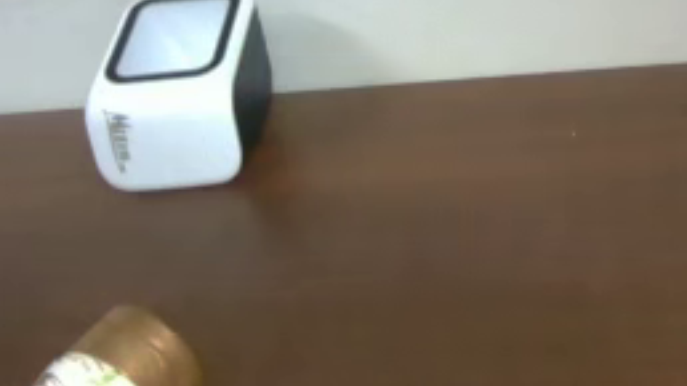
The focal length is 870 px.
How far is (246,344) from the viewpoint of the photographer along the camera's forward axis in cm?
41.7

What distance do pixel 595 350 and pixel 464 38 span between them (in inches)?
12.60

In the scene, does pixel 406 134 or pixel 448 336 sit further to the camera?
pixel 406 134

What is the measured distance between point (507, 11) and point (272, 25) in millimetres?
171

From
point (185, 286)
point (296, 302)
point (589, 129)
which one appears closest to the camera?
point (296, 302)

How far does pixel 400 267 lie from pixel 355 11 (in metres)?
0.251

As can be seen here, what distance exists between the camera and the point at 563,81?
0.599m

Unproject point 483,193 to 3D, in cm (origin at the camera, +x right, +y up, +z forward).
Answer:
(8.0, 0.0, 49.0)

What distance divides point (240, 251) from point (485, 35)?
0.811 feet

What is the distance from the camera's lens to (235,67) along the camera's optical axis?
551mm

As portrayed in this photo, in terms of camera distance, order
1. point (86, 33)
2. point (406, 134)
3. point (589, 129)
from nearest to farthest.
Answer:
1. point (589, 129)
2. point (406, 134)
3. point (86, 33)

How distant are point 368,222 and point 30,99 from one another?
0.358m

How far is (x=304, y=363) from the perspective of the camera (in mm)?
396

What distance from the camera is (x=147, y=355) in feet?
1.163

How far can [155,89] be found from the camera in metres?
0.546

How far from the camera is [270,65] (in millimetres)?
667

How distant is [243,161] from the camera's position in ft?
1.830

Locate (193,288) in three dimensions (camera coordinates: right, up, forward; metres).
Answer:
(-0.073, -0.049, 0.468)

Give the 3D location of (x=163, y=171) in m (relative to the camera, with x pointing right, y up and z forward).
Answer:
(-0.105, 0.013, 0.559)

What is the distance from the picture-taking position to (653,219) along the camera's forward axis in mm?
429

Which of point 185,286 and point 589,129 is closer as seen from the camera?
point 185,286

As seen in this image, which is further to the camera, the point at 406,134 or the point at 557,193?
the point at 406,134

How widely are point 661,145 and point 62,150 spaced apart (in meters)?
0.412
